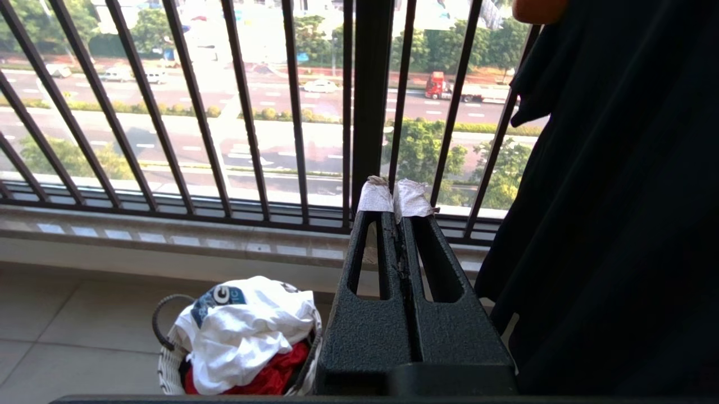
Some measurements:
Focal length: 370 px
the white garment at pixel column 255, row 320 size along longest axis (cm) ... 33.3
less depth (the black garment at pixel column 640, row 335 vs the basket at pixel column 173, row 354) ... black garment
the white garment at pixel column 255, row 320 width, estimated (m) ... 0.222
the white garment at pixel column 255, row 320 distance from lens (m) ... 0.841
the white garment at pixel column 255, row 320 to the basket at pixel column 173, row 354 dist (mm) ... 259
